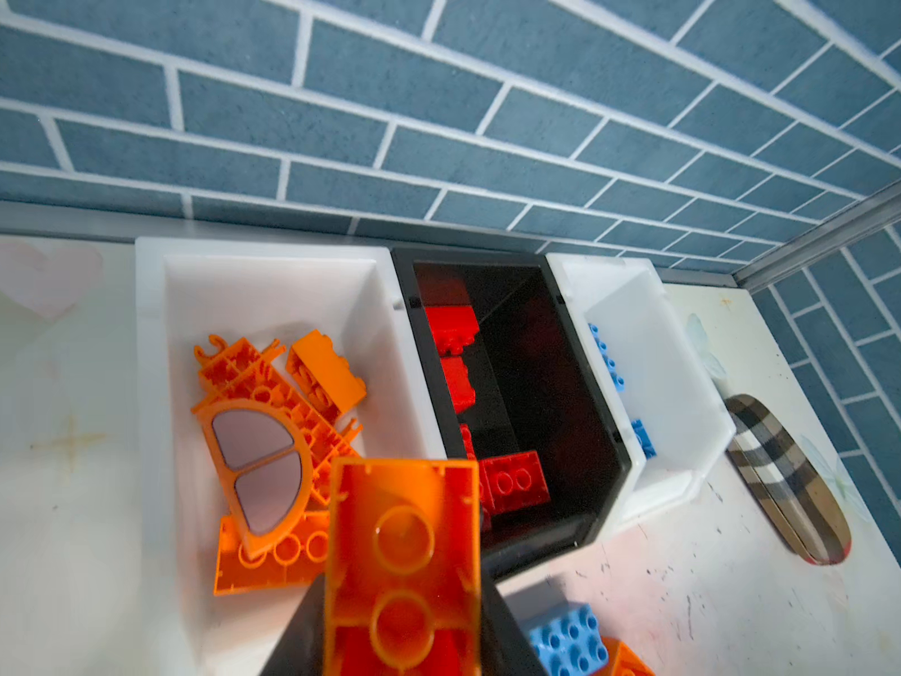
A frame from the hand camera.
Would a line sliding down from the top of the photo reach the blue brick seen at [357, 69] before the blue lego seen at [564, 632]? Yes.
A scanner reads this picture one horizontal line at a time, beginning with the bottom line. Which of the blue brick seen at [357, 69] or the orange lego seen at [402, 566] does it reach first? The orange lego.
Which side of the frame, left or right, would you cut away to lose the orange lego seen at [402, 566] while keeping the blue lego seen at [564, 632]? Left.
Suppose the camera were aimed squarely at the orange lego seen at [402, 566]. Which way, left or right, should it pan to center the blue lego seen at [564, 632]? Right.
